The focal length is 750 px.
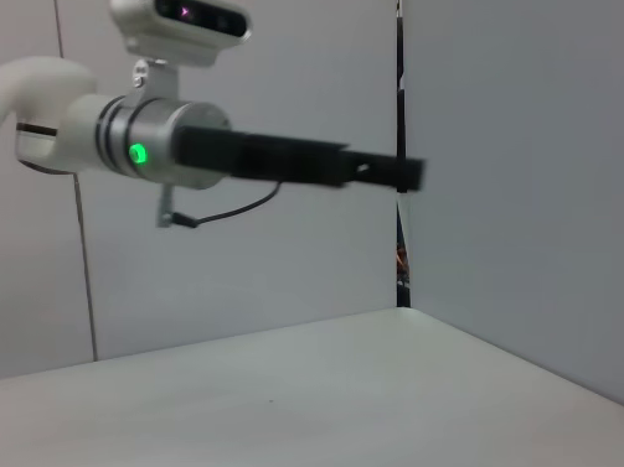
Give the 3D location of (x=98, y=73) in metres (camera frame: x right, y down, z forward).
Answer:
(-0.229, -0.171, 0.813)

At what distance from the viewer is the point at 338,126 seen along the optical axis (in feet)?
3.087

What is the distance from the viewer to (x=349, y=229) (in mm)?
974

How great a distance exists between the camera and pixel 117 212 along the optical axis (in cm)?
84.7

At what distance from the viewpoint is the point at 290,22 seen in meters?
0.892

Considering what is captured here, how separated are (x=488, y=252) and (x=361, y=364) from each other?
7.52 inches

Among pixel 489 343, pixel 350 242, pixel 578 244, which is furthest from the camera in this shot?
pixel 350 242

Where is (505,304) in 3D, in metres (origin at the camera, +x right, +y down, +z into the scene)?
(0.214, 0.078, 0.832)

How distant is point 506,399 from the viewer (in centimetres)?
72.0

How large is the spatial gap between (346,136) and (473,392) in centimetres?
36.6

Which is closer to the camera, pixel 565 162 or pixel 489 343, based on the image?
pixel 565 162

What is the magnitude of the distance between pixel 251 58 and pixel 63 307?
356 mm

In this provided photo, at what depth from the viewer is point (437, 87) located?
35.40 inches

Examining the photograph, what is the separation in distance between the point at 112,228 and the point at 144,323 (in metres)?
0.121

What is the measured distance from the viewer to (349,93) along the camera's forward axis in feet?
3.082

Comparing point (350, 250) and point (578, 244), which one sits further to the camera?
point (350, 250)

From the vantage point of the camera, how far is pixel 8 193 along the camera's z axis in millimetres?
796

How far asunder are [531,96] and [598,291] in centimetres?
20.1

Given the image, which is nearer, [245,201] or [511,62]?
[511,62]

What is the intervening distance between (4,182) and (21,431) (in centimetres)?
26.4

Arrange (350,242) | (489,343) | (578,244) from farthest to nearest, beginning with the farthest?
1. (350,242)
2. (489,343)
3. (578,244)

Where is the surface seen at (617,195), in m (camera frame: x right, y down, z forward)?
(0.266, -0.033, 0.665)

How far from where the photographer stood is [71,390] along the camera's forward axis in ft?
2.560
